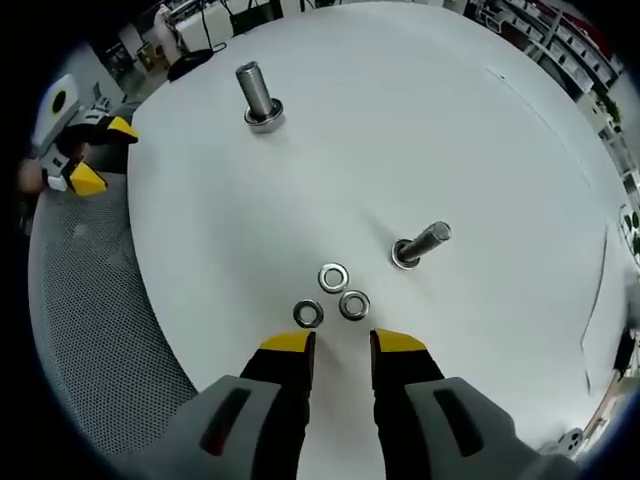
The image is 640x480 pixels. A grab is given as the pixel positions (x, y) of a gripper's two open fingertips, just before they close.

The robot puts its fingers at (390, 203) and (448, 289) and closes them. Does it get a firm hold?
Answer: Yes

